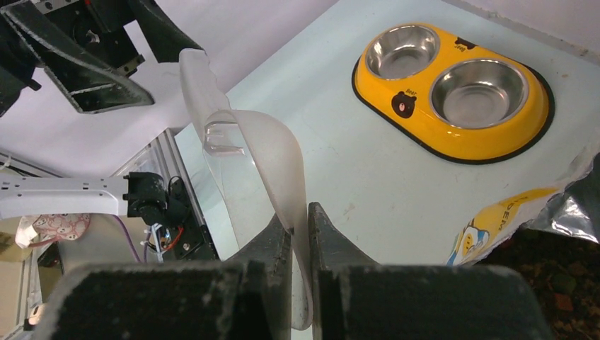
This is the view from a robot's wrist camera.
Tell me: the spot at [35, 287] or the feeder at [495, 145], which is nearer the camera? The nearer one is the feeder at [495, 145].
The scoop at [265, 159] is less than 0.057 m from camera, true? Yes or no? No
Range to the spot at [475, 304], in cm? 3.1 cm.
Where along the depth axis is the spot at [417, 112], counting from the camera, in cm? 51.6 cm, roughly.
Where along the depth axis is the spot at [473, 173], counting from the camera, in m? Roughly 0.474 m from the viewpoint.
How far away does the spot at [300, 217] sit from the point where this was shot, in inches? It's roughly 4.6 in from the lens.
